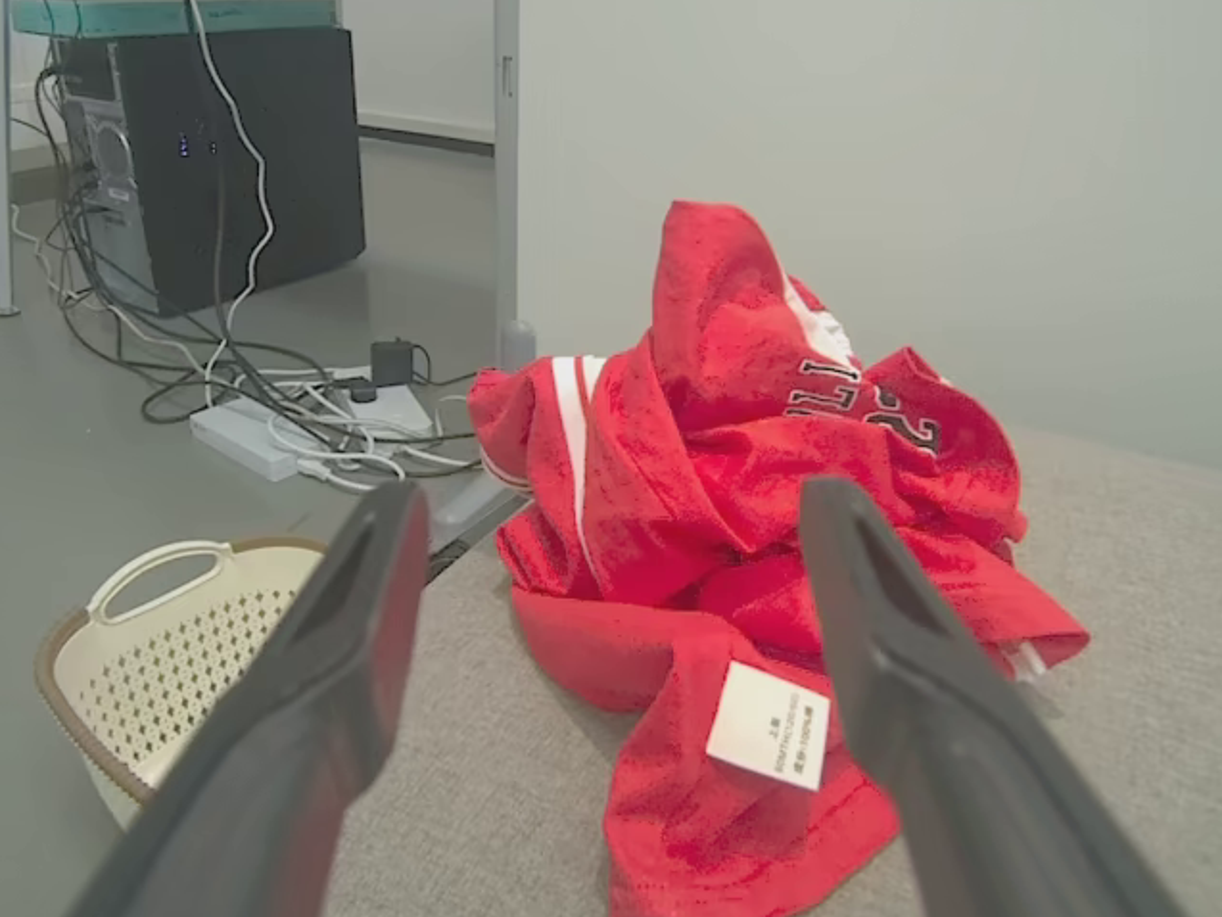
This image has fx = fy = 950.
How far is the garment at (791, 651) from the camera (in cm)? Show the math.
Real span ≈ 18.6 cm
Endpoints: (650, 306), (875, 854)
Span in pixels = √((875 - 650)² + (854 - 306)²) = 592 px
Distance = focal length × real span / span in pixels = 950 × 18.6 / 592 = 29.8 cm
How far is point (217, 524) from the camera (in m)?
1.099
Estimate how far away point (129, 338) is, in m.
1.599
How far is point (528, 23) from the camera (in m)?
0.881
